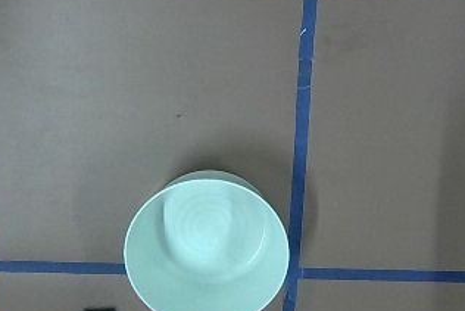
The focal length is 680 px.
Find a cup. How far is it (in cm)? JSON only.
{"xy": [205, 242], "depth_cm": 53.5}
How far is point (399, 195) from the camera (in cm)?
53.1
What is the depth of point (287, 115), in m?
0.512
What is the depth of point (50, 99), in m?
0.504
